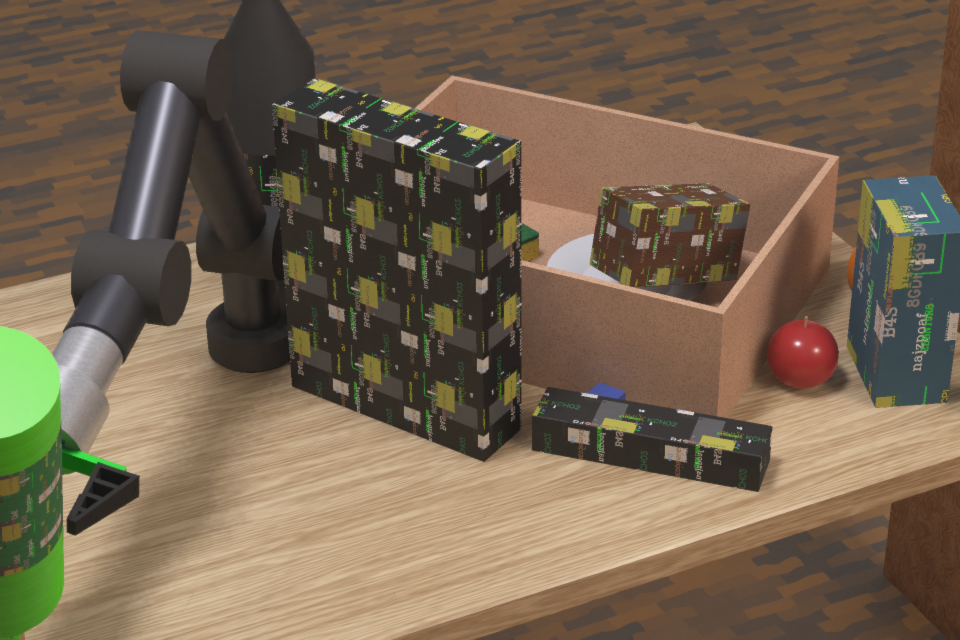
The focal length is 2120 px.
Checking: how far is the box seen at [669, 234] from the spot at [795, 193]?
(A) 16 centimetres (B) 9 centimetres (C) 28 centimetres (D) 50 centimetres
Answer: A
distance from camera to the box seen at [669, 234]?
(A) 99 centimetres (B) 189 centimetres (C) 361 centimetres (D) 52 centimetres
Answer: B
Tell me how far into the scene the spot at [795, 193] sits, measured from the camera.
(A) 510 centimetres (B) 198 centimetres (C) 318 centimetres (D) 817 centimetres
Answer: B
